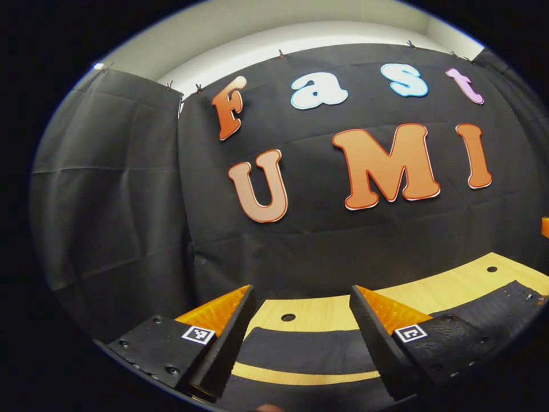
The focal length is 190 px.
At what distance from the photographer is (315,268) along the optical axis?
660 millimetres

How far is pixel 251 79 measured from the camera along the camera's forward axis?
66.9cm

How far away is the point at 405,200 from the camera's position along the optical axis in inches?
18.77

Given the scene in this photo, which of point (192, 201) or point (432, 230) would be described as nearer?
point (432, 230)

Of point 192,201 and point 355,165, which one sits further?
point 192,201

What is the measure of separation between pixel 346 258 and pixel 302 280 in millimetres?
219

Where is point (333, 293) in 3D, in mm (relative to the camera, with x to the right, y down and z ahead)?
(229, 404, 637)

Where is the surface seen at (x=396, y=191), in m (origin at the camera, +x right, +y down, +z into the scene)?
(0.384, -0.054, 0.487)

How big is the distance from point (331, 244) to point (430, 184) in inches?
16.68

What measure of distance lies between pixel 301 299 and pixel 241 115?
3.017 ft

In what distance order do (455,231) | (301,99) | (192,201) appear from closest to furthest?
1. (455,231)
2. (301,99)
3. (192,201)

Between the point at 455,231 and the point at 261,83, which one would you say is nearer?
the point at 455,231

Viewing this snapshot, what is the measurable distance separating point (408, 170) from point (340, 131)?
269 mm

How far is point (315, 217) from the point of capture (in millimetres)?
634

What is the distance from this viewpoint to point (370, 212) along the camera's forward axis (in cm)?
54.2

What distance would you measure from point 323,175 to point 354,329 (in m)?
0.58

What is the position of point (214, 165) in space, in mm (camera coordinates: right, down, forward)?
(-277, -208, 792)

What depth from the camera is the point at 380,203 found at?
1.711 feet

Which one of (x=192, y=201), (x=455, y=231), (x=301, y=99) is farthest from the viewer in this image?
(x=192, y=201)

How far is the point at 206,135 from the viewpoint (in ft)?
2.65

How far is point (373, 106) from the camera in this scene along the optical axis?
1.552 feet

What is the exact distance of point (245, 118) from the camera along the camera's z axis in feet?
2.30

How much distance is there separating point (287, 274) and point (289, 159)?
518 mm
